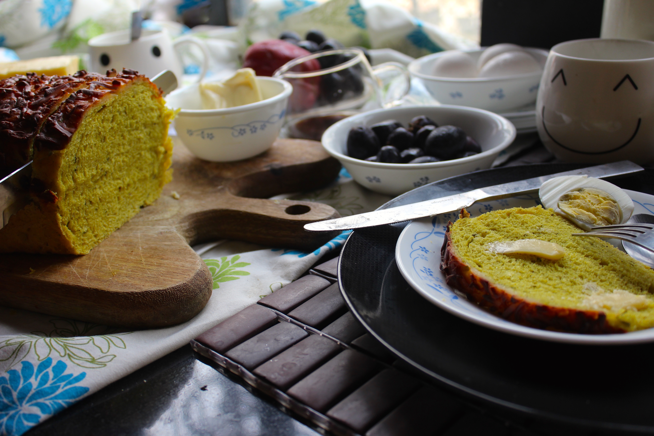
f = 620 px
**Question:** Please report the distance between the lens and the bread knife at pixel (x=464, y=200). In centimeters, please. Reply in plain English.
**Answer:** Seen from the camera, the bread knife at pixel (x=464, y=200) lies at a depth of 36.7 cm.

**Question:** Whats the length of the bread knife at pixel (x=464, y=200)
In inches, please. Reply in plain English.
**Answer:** Physically, the bread knife at pixel (x=464, y=200) is about 7.9 in in length.

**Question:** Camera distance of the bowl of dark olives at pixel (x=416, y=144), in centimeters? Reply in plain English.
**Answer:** Along the camera's viewing axis, the bowl of dark olives at pixel (x=416, y=144) is 45.6 cm out.

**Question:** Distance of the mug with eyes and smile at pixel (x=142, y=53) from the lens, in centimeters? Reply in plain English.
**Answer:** From where the picture was taken, the mug with eyes and smile at pixel (x=142, y=53) is about 58.4 cm away.

